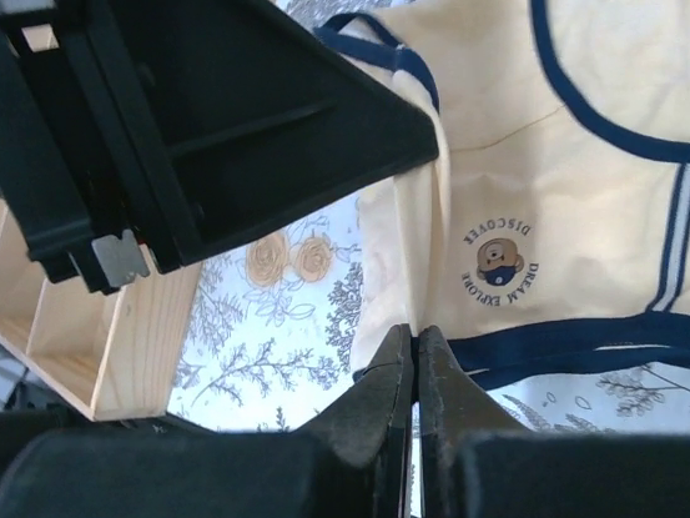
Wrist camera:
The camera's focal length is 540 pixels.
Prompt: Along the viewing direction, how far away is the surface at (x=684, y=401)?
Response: 7.0 in

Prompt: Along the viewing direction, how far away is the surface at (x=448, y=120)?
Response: 10.6 in

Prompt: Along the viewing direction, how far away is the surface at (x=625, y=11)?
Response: 8.5 in

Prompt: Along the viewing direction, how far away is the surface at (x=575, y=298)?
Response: 8.3 in

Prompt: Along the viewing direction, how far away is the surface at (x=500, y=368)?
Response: 8.9 in

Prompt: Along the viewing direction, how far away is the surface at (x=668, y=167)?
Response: 7.7 in

